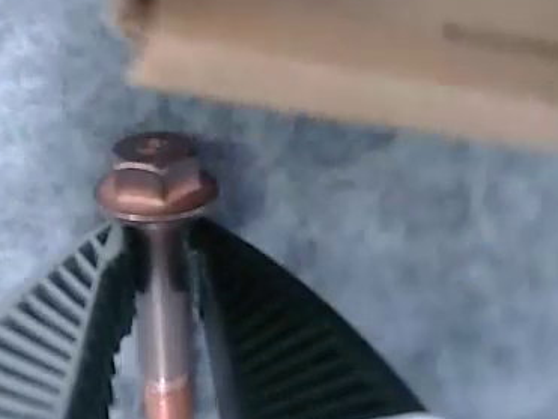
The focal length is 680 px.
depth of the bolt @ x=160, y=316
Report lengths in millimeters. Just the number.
124
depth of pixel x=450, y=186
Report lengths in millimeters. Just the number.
132
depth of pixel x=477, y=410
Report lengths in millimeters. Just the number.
157
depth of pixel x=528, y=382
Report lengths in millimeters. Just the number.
155
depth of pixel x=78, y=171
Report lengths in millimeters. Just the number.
123
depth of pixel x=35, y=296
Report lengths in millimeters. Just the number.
102
